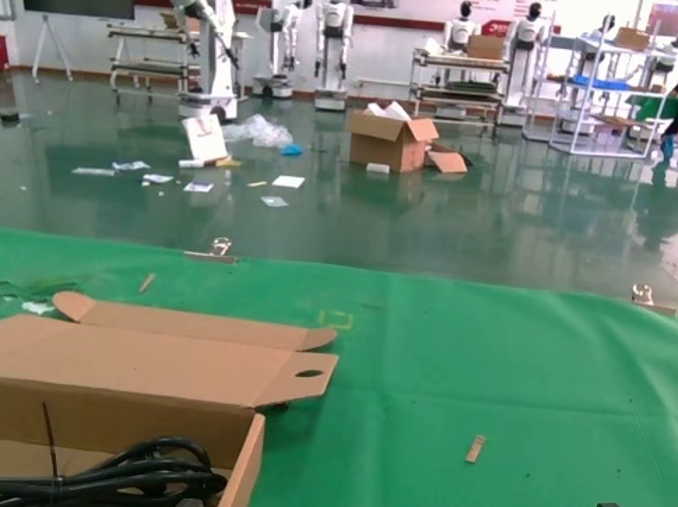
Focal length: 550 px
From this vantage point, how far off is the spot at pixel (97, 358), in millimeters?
Roughly 463 millimeters from the viewpoint.
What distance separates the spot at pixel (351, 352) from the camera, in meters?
0.56 meters.
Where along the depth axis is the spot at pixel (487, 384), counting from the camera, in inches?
It's about 20 inches away.
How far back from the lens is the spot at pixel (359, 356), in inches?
Approximately 22 inches.
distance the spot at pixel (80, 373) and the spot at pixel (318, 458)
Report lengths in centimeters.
Straight line: 19 centimeters.
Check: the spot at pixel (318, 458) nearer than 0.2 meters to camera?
Nope
